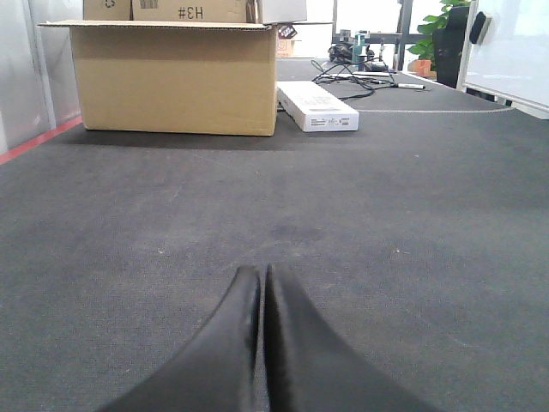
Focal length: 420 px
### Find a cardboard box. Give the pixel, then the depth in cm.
(171, 77), 95.8 cm

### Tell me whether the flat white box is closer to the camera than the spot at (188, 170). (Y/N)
N

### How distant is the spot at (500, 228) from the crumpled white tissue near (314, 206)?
There isn't a crumpled white tissue in this view.

